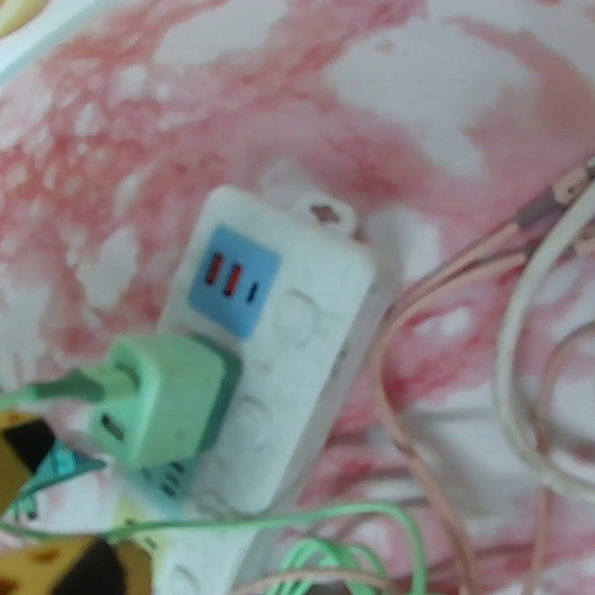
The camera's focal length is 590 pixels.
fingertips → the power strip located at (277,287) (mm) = 129
